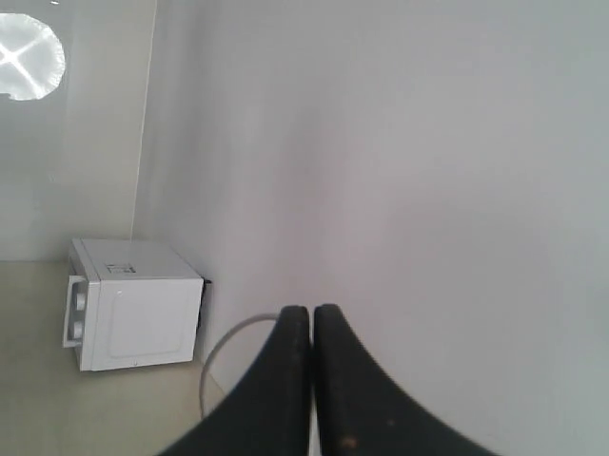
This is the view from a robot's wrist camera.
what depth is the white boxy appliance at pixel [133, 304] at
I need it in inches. 49
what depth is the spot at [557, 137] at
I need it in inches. 21
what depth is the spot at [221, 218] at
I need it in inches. 53
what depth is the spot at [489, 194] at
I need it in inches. 24
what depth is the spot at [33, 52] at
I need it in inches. 76
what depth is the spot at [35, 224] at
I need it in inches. 81
